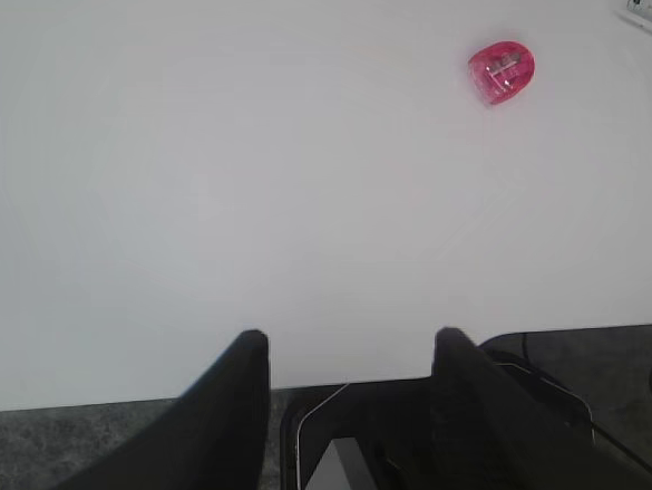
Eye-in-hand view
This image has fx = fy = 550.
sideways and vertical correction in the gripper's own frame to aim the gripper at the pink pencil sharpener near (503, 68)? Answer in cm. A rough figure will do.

10cm to the right, then 4cm up

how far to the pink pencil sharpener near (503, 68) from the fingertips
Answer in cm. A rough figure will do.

30cm

